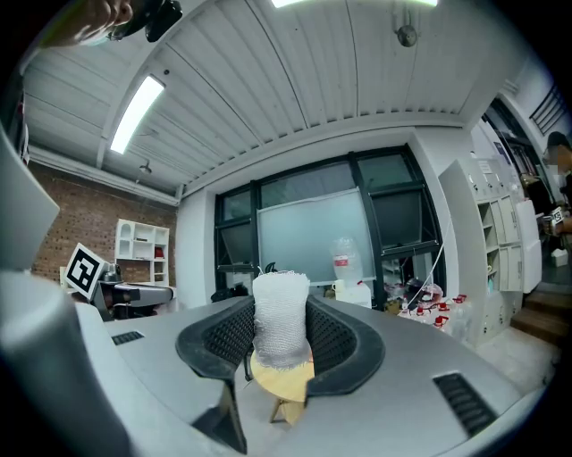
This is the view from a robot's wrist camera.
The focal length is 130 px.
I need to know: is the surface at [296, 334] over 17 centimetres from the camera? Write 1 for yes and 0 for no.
0
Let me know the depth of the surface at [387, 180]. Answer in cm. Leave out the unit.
154.8
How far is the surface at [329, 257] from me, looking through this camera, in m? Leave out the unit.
1.726
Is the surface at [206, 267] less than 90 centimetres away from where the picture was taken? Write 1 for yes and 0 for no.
0
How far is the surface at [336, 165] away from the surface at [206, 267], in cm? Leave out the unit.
274.0
